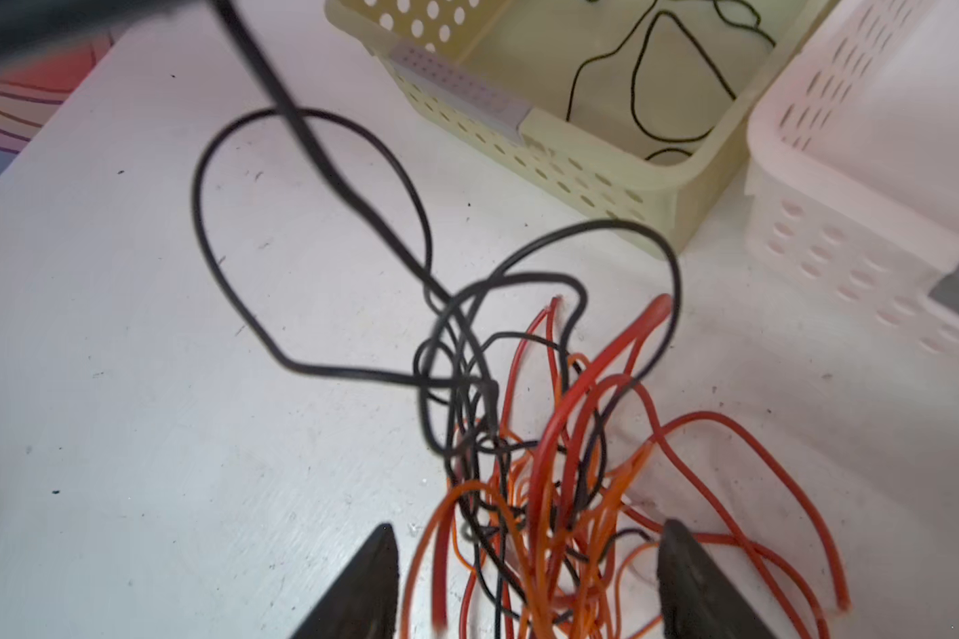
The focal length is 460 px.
Question: Which side of the image would the white perforated plastic basket at pixel (896, 181) move toward on its way to the pale green perforated plastic basket at pixel (458, 1), the left or the right?
(A) left
(B) right
Answer: (A)

Question: Does moving the gripper forward 34 centimeters result in the fingertips passing the white perforated plastic basket at pixel (896, 181)?
(A) Yes
(B) No
Answer: (A)

Question: To put the pale green perforated plastic basket at pixel (458, 1) at the white perforated plastic basket at pixel (896, 181), which way in the frame must it move? Select up or down.
(A) up
(B) down
Answer: (B)

